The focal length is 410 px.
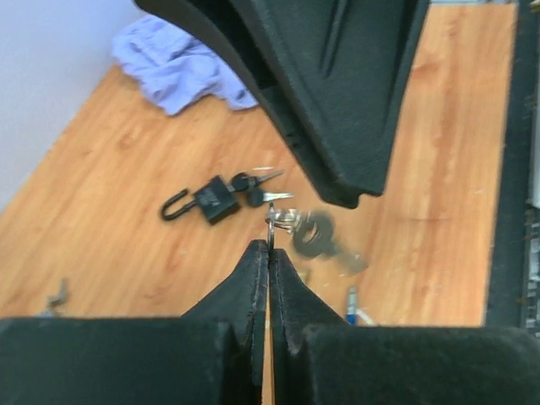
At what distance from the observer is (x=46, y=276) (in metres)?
0.565

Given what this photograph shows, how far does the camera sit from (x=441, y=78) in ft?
1.922

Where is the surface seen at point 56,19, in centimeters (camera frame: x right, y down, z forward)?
(-36.4, -31.1, 69.0)

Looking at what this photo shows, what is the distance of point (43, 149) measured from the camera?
71.3 centimetres

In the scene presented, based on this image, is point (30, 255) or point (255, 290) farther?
point (30, 255)

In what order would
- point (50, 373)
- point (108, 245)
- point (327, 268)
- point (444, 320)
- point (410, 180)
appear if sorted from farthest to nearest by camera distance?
point (108, 245) → point (410, 180) → point (327, 268) → point (444, 320) → point (50, 373)

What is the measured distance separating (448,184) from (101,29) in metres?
0.687

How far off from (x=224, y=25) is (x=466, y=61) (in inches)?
22.31

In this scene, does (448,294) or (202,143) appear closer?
(448,294)

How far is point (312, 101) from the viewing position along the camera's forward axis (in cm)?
11.2

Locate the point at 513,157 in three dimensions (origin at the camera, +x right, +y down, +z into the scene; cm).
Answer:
(29.7, -5.5, 49.5)

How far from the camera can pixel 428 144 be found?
0.529m

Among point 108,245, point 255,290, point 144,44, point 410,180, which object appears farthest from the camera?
point 144,44

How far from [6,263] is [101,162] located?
0.205 metres

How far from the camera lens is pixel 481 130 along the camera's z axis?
1.711ft

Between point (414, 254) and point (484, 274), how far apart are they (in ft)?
0.237

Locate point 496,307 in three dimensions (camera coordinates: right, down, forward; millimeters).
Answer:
(228, 105, 408)

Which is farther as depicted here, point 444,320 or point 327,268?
point 327,268

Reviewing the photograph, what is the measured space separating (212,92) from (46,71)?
11.32 inches

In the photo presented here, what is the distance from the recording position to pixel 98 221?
596mm

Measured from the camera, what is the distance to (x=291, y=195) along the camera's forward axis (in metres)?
0.537

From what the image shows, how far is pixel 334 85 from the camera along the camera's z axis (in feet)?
0.373

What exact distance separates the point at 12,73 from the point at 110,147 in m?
0.183
